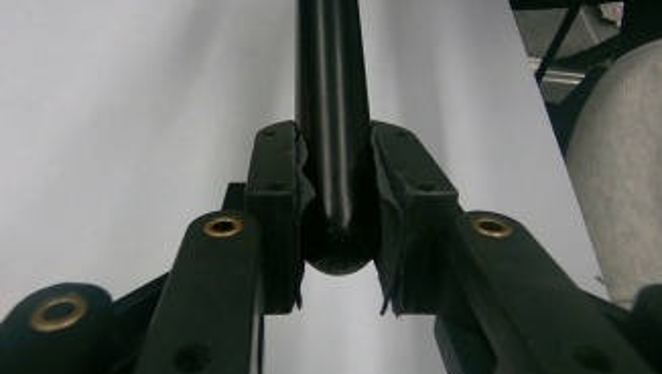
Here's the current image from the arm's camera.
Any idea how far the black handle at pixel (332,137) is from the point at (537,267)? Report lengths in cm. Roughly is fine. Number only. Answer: 5
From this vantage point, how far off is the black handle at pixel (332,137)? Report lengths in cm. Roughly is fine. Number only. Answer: 10
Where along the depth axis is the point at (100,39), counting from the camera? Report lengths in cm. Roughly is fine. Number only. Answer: 26
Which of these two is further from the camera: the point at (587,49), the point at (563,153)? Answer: point at (587,49)
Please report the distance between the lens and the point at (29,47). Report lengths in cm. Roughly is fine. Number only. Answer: 26
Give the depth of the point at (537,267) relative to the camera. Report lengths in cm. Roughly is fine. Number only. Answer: 7
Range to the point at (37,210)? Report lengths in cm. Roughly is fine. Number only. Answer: 18
